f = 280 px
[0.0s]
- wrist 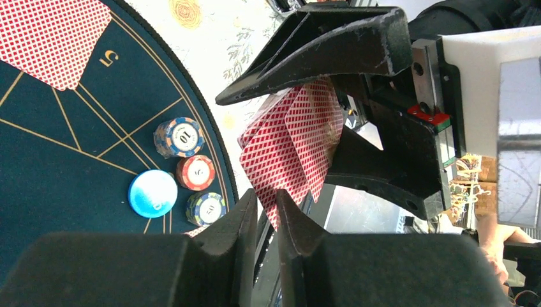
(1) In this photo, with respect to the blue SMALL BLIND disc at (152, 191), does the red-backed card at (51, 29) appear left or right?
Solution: left
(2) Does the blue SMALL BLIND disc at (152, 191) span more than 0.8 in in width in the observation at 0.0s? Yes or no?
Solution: yes
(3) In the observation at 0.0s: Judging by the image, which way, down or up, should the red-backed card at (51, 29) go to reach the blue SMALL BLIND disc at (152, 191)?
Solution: down
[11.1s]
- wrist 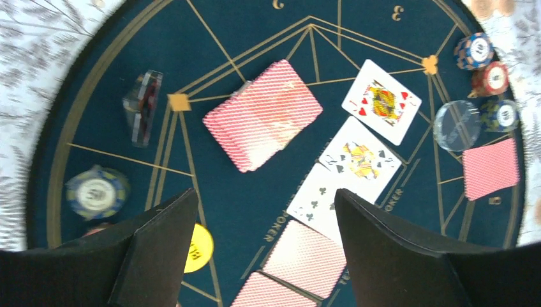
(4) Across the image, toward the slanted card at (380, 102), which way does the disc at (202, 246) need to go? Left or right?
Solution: right
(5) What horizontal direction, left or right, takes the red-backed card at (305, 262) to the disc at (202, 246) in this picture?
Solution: left
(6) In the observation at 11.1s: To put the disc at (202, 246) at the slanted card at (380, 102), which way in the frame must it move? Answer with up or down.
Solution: up
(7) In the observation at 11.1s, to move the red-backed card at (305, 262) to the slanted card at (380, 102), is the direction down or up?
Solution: up
